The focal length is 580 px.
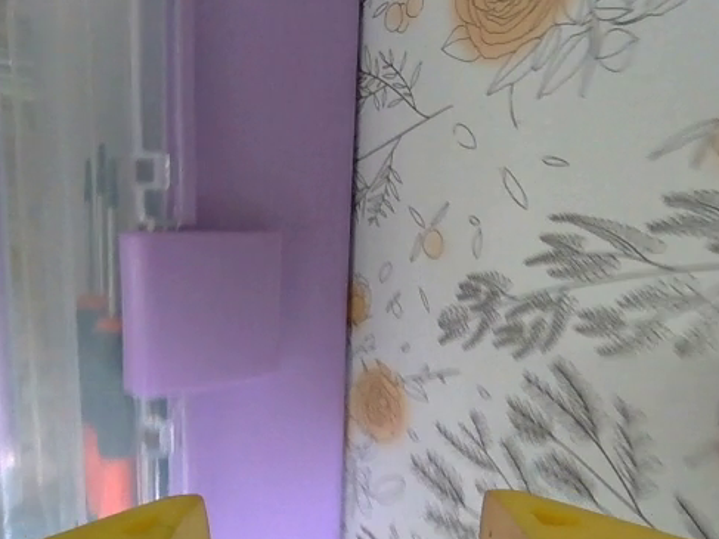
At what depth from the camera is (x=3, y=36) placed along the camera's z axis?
0.151 metres

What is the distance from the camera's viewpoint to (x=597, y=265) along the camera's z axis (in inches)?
5.47

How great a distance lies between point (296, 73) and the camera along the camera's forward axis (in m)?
0.193

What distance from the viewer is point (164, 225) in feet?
0.535

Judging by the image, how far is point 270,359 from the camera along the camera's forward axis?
184 mm

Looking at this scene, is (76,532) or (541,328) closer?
(76,532)

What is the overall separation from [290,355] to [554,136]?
0.364 ft

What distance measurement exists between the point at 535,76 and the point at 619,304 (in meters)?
0.062

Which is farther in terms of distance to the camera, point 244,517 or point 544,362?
point 244,517

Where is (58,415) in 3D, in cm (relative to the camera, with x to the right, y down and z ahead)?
(-8.9, 4.3, 16.5)

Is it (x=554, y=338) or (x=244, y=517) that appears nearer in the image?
(x=554, y=338)

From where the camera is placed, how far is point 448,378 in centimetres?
18.0

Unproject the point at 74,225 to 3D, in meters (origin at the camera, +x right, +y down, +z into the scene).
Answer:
(-0.080, -0.013, 0.160)

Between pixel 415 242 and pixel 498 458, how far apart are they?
7.2cm

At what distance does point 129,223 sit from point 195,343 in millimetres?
39

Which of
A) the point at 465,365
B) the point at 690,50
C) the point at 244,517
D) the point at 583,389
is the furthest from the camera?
the point at 244,517

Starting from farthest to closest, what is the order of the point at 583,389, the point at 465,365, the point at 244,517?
the point at 244,517
the point at 465,365
the point at 583,389

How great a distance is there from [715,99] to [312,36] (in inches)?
4.89

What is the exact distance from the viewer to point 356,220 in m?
0.216

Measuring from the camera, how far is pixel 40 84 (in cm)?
15.5

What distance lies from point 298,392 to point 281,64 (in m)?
0.112

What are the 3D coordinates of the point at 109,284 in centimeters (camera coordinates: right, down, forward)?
(-7.1, 0.4, 16.2)

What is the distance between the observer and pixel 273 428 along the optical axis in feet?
0.653
